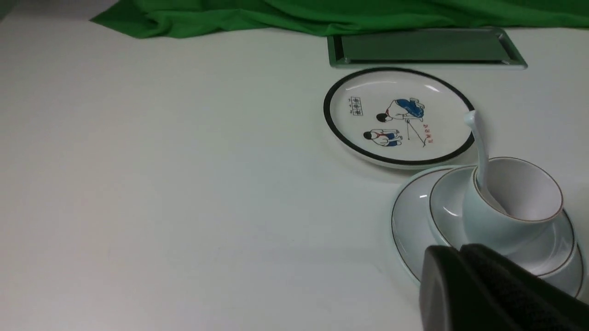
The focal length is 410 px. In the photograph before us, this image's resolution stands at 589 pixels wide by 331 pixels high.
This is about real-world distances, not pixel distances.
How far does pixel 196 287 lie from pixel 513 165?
309 millimetres

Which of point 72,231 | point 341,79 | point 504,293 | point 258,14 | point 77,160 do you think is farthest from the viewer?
point 258,14

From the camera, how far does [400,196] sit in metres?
0.446

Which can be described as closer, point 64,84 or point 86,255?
point 86,255

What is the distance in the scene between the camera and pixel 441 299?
97 millimetres

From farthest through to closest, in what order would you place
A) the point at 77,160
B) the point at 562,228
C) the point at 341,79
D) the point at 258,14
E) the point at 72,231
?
the point at 258,14
the point at 341,79
the point at 77,160
the point at 72,231
the point at 562,228

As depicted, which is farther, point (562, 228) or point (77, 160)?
point (77, 160)

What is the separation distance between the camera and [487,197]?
358mm

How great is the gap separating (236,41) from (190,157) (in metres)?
0.274

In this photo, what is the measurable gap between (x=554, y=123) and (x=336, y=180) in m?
0.306

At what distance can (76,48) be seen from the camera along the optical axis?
0.674m

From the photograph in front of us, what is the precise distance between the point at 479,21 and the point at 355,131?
355mm

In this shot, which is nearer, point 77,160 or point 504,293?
point 504,293

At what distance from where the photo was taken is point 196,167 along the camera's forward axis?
49.3 centimetres

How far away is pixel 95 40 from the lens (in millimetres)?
689

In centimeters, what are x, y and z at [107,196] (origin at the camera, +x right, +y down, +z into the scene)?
(-20.7, 2.9, 46.2)

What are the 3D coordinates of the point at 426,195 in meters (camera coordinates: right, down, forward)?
(0.141, 0.027, 0.448)

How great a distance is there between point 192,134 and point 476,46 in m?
0.467

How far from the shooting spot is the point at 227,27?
2.294 feet

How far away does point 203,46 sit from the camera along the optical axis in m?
0.678

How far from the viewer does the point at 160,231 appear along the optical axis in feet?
1.407

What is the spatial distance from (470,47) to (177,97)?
1.515 feet

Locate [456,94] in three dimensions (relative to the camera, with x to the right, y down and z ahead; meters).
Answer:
(0.215, -0.101, 0.557)
